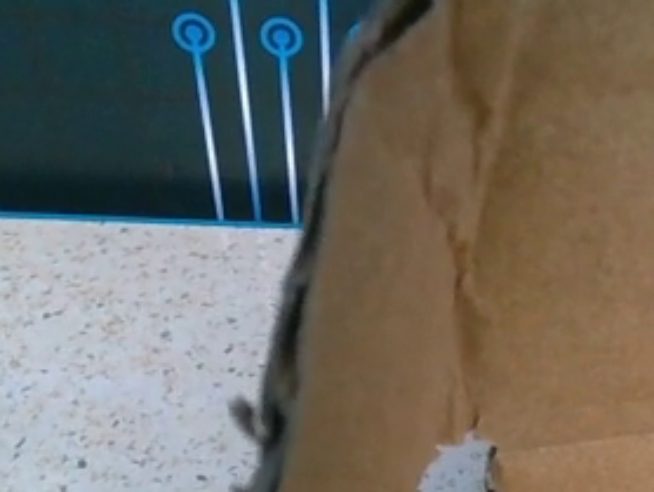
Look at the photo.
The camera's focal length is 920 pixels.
From the camera, how far is the surface at x=217, y=158?
=> 45.2cm
At what distance from the camera does the surface at x=575, y=490 appear?
=> 9.3cm
Is the distance from the camera to the surface at x=582, y=29 greater than the distance to the surface at x=69, y=229?
=> No
What's the distance from my viewpoint to the surface at x=234, y=316?
=> 40.3cm
So is the surface at x=57, y=208 further from the camera than 20cm, would you say?
=> Yes
